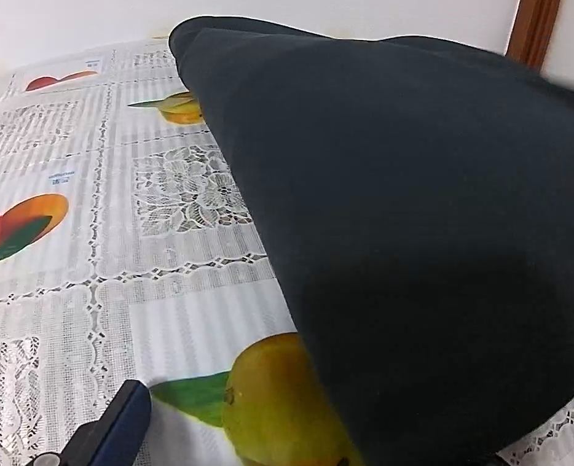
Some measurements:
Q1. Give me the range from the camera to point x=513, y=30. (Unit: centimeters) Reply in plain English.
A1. Point x=513, y=30 lies at roughly 55.2 centimetres from the camera.

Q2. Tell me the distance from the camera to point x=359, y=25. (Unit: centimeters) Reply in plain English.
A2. From the viewpoint of this photo, point x=359, y=25 is 49.9 centimetres away.

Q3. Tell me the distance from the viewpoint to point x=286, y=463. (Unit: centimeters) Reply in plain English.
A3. From the viewpoint of this photo, point x=286, y=463 is 10.2 centimetres away.

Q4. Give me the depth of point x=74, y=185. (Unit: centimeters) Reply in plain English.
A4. The distance between the camera and point x=74, y=185 comes out to 19.8 centimetres.

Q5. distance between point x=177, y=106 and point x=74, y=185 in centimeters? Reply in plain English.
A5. Straight-line distance, point x=177, y=106 to point x=74, y=185: 11.4 centimetres.

